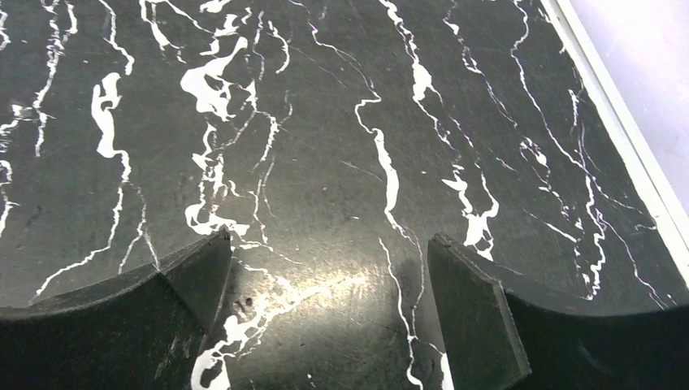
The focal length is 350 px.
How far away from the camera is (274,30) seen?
216 millimetres

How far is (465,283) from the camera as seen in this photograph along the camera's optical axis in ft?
0.35

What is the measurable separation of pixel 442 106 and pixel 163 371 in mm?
187

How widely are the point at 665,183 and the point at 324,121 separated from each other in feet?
0.70

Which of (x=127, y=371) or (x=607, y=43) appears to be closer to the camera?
(x=127, y=371)

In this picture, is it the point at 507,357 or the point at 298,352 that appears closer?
the point at 507,357

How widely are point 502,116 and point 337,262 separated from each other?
0.14 meters

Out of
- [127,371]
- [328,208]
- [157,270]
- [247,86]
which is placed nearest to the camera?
[127,371]

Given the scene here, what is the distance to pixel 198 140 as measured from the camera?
184 mm

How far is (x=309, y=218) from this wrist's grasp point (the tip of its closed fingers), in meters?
0.03

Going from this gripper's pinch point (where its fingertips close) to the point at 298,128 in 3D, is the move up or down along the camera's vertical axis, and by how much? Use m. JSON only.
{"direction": "up", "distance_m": 0.056}

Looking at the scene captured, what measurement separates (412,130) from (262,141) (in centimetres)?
8.4

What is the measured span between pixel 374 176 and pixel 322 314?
0.244ft

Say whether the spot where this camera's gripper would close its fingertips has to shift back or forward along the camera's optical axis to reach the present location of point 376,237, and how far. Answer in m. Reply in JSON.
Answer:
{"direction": "forward", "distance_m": 0.027}

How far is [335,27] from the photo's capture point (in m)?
0.22

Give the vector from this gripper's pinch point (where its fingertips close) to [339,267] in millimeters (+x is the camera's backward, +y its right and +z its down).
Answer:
(-19, 5, 15)

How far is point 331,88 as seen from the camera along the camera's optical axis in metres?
0.20

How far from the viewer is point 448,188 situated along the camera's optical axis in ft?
0.62

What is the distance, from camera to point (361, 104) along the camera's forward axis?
203 mm

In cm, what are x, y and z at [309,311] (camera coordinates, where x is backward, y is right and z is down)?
(-16.0, -1.6, 5.1)

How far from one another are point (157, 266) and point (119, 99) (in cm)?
12.8

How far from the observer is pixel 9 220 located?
15.9 centimetres

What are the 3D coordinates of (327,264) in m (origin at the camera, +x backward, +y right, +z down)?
(-0.168, -0.008, 0.031)

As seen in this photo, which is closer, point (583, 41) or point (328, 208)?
point (328, 208)

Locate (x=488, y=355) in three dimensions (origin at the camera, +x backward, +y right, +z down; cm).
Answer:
(-9.0, 3.7, 4.0)

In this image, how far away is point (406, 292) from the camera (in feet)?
0.55

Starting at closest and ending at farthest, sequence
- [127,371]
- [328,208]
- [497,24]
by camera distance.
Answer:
[127,371]
[328,208]
[497,24]
